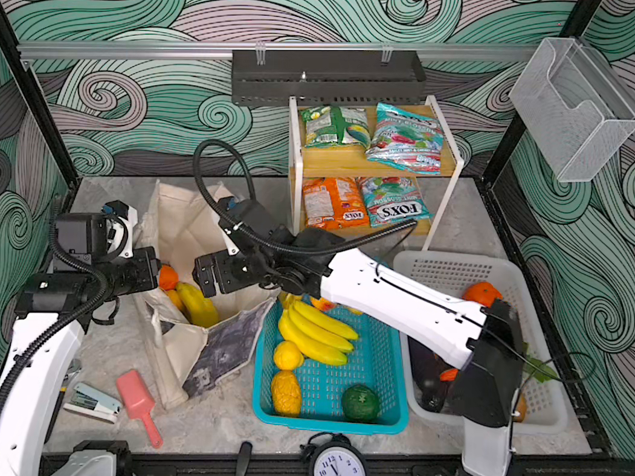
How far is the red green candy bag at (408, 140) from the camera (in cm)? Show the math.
True size ≈ 11.6 cm
Edge pixels: (375, 133), (440, 147)
Size in pixels = √((440 − 375)² + (147 − 133)²) = 66 px
Focal length ≈ 440 px
Depth = focal length × true size ÷ size in pixels = 440 × 11.6 ÷ 66 = 77.3 cm
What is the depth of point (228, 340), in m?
0.787
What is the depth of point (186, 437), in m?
0.809
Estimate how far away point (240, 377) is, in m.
0.880
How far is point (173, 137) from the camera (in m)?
1.184
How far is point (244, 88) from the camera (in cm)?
90.1
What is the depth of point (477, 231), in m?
1.127
